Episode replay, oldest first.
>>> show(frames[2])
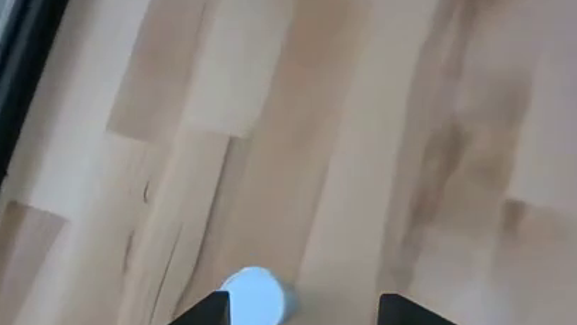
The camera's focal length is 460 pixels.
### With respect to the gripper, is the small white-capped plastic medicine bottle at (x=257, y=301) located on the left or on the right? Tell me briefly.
Going by the photo, left.

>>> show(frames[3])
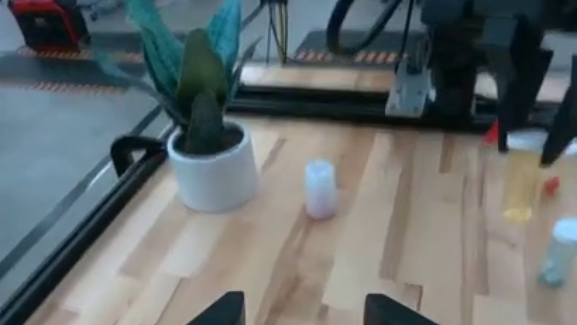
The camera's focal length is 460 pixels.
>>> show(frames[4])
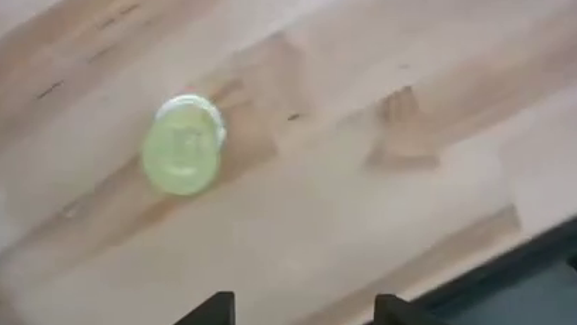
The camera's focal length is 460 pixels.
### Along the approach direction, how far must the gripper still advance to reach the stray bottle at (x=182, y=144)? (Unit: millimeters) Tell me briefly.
94 millimetres along the approach axis.

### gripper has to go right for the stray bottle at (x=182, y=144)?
no

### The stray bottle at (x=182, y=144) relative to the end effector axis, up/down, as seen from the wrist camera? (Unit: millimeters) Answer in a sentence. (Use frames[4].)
Shift 24 millimetres up to line up.

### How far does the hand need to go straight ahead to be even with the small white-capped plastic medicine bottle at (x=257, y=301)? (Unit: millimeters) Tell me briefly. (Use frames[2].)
Looks like 57 millimetres.

